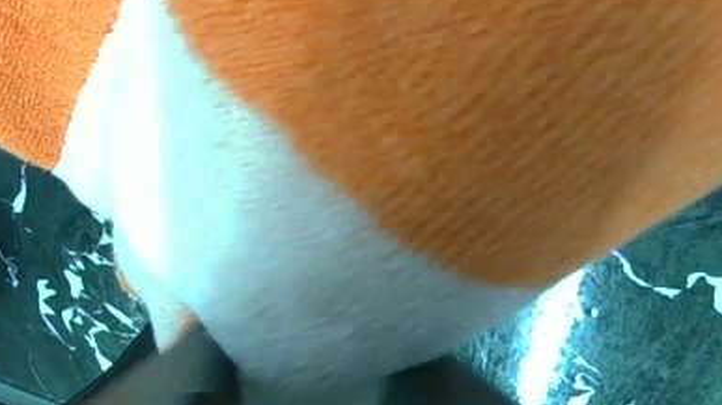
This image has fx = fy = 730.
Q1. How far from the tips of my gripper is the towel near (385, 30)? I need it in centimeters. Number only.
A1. 7.8

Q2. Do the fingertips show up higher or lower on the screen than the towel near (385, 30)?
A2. lower

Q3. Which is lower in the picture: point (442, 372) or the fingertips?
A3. point (442, 372)

